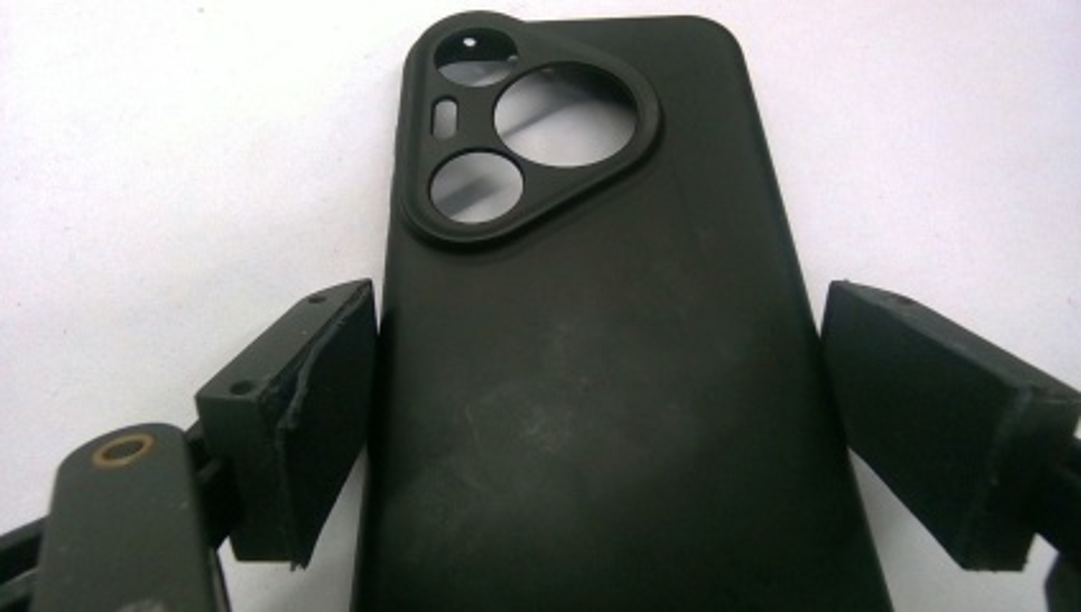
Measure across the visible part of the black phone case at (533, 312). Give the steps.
True span ≈ 7.0 cm
Endpoints: (383, 312), (809, 312)
Apparent span = 809 - 383 = 426 px
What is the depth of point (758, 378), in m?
0.09
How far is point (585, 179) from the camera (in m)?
0.10
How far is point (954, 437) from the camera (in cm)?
6.7
